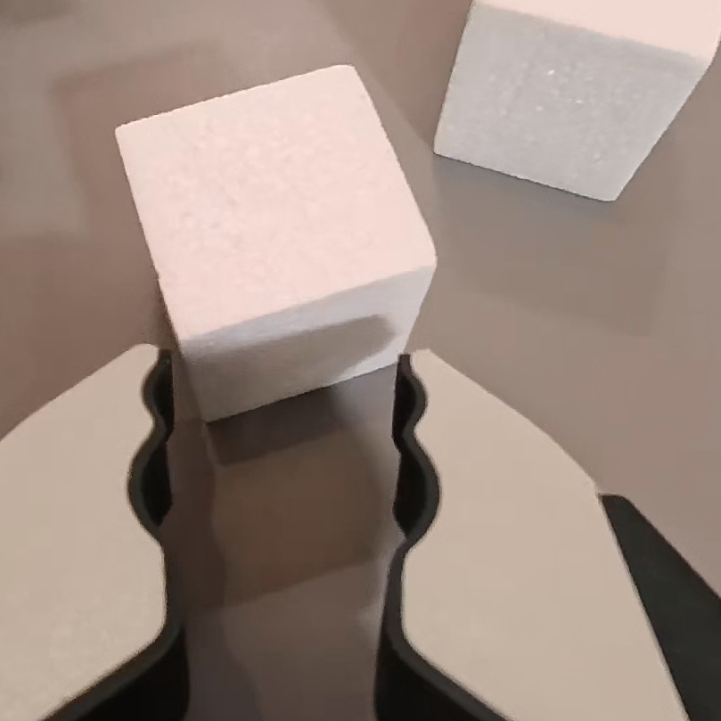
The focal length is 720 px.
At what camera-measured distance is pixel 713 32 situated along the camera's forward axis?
0.156m

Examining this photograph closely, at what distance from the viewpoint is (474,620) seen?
0.251 ft

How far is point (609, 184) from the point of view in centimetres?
19.2

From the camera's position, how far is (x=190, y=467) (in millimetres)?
161

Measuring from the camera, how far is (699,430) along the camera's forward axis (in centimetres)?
17.7

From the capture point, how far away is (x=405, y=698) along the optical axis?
0.073 m

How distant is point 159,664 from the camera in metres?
0.068

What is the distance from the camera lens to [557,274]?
0.189 metres

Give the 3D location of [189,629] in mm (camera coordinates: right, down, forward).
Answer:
(-38, 59, 148)

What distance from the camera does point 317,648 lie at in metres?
0.150
